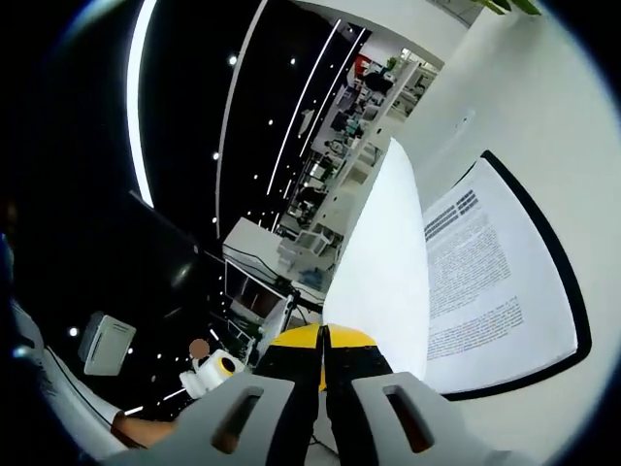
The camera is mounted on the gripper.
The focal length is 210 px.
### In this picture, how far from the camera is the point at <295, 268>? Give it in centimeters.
Depth: 426.4 cm.

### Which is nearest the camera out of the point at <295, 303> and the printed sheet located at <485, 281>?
It looks like the printed sheet located at <485, 281> is nearer.

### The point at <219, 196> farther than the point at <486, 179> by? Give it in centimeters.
The point at <219, 196> is 341.5 cm farther back.

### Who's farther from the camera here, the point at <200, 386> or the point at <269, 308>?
The point at <269, 308>.

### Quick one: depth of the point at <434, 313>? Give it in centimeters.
21.5 cm from the camera.

